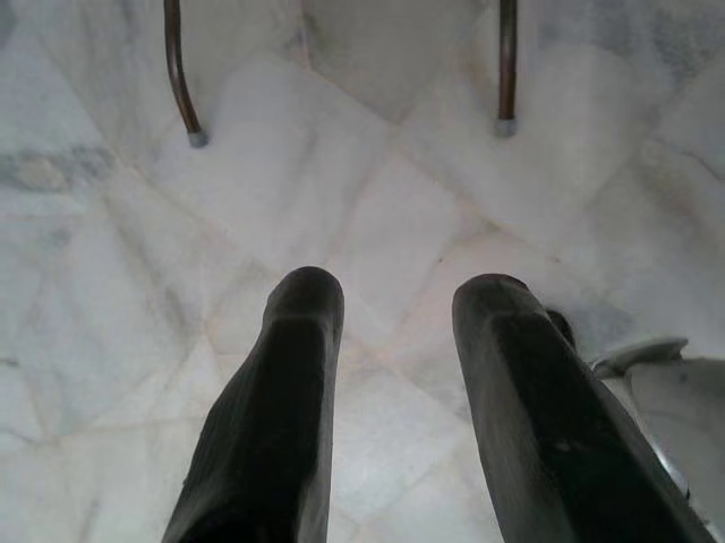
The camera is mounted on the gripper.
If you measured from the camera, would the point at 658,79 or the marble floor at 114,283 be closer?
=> the point at 658,79
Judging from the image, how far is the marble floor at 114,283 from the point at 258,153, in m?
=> roughly 0.314 m
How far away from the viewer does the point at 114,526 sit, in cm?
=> roughly 73.9 cm
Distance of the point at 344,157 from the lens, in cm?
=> roughly 63.1 cm
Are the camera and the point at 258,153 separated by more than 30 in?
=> no
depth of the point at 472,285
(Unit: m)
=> roughly 0.099 m
